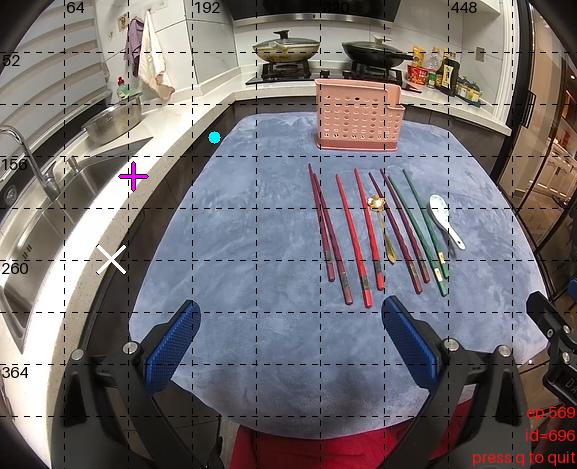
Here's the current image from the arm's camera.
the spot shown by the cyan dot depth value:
61.0 centimetres
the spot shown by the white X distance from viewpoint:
25.7 centimetres
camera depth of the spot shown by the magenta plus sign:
33.2 centimetres
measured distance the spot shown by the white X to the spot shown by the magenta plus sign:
16.7 centimetres
